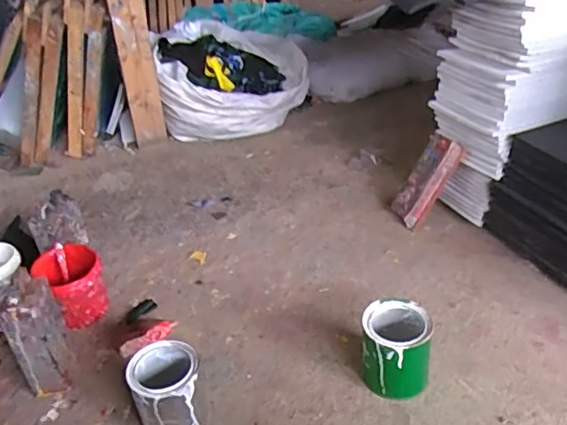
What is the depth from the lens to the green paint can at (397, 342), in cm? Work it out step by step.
Opposite edges: (397, 297), (397, 399)
Real span across the line of sight ≈ 16.9 cm
Span in the image = 399 - 297 = 102 px
Focal length ≈ 550 px
Depth = focal length × real span / span in the image = 550 × 16.9 / 102 = 91.1 cm
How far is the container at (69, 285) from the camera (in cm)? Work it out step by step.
Opposite edges: (51, 247), (101, 318)
Real span across the line of sight ≈ 17.3 cm
Span in the image = √((101 - 51)² + (318 - 247)²) = 87 px
Depth = focal length × real span / span in the image = 550 × 17.3 / 87 = 109.4 cm
